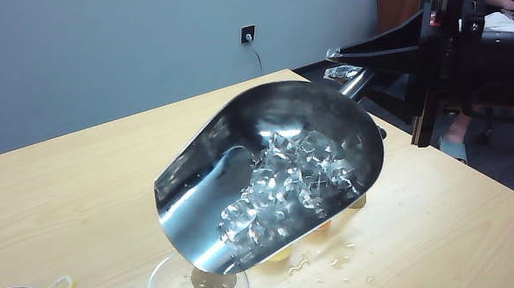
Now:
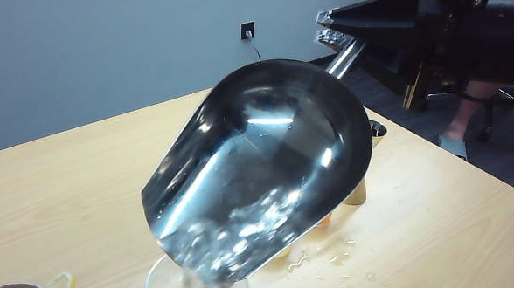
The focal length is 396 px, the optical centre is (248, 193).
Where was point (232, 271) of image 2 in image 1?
moved
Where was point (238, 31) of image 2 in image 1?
[238, 35]
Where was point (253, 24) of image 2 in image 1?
[253, 27]
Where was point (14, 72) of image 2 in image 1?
[15, 75]
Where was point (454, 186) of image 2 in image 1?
[454, 189]
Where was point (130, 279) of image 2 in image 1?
[131, 283]
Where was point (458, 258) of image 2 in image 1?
[458, 262]
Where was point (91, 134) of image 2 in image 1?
[91, 138]
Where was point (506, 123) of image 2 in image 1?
[506, 126]
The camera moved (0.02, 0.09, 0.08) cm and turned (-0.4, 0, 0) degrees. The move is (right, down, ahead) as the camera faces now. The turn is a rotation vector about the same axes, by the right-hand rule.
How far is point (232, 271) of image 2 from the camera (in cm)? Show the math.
In image 1: it moved, so can't triangulate
Depth ≈ 23.9 cm
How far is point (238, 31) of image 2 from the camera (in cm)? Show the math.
In image 1: (238, 35)
Lens distortion: small
Corrected for the turn = (238, 35) rotated by (0.4, 0, 0) degrees = (238, 32)
Parallax in y = 32 − 31 = 1 px, too small to triangulate
Depth ≈ 222.9 cm
